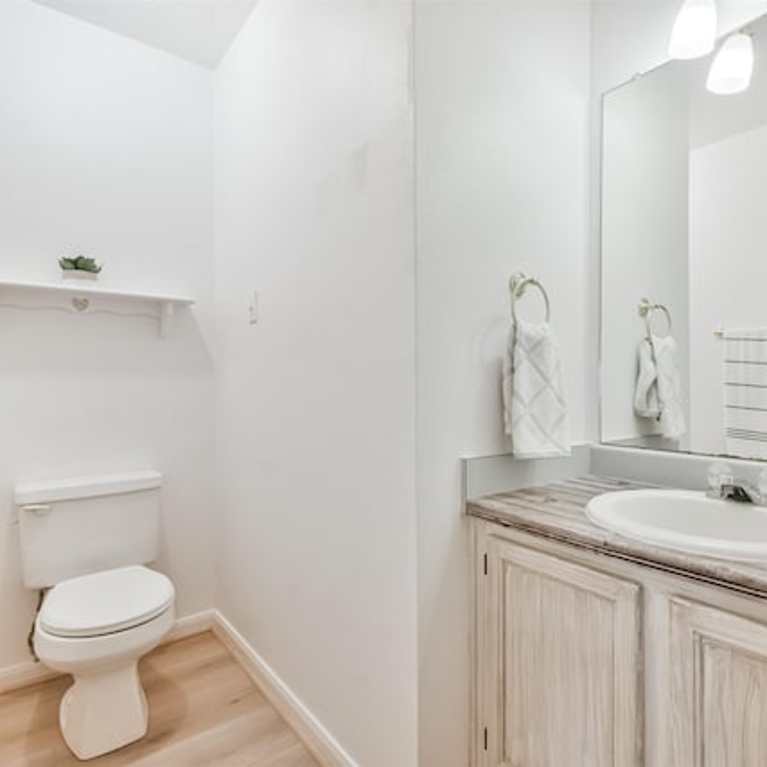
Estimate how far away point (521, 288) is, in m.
1.337
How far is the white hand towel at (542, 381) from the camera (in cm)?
128.0
